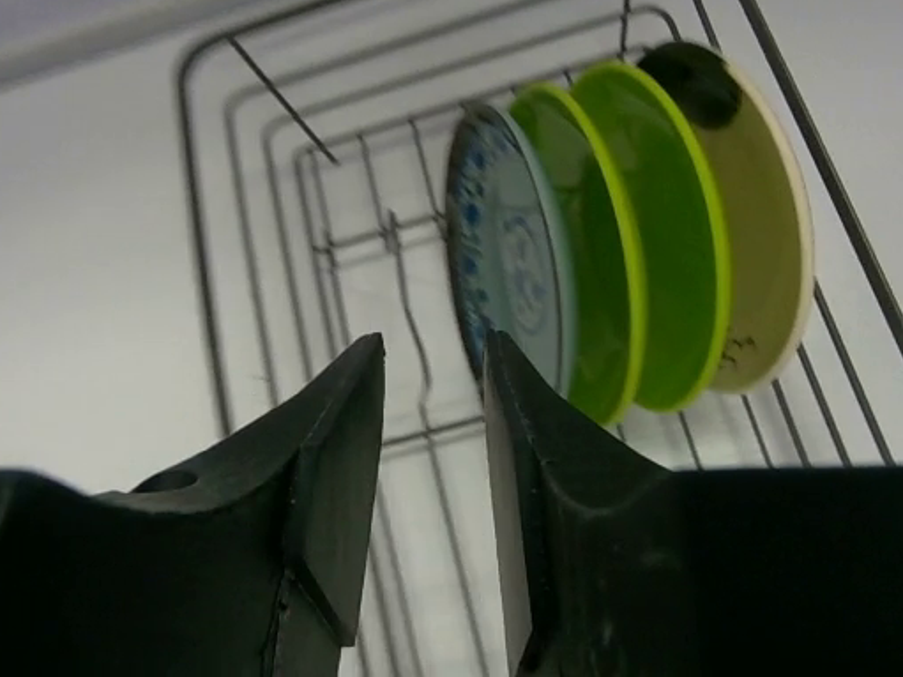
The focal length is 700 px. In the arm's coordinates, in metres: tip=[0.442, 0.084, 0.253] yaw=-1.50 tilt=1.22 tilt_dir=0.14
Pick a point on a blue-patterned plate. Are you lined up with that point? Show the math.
Blue-patterned plate: at (499, 262)
Going straight down, the gripper lands at: (523, 438)
Gap right in the picture ≈ -0.004 m
Gap up in the picture ≈ 0.075 m
Picture right, in the arm's axes = (cos(yaw), sin(yaw)) = (cos(-1.50), sin(-1.50)) = (0.071, -0.997)
Picture up, in the arm's axes = (-sin(yaw), cos(yaw)) = (0.997, 0.071)
Move = gap right × picture right + gap up × picture up = -0.004 × (0.071, -0.997) + 0.075 × (0.997, 0.071) = (0.074, 0.009) m
New position = tip + move = (0.442, 0.084) + (0.074, 0.009) = (0.516, 0.093) m
Length of the move = √(0.074² + 0.009²) = 0.075 m
Lined up (within 0.02 m)? 0.075 ≥ 0.02, so no
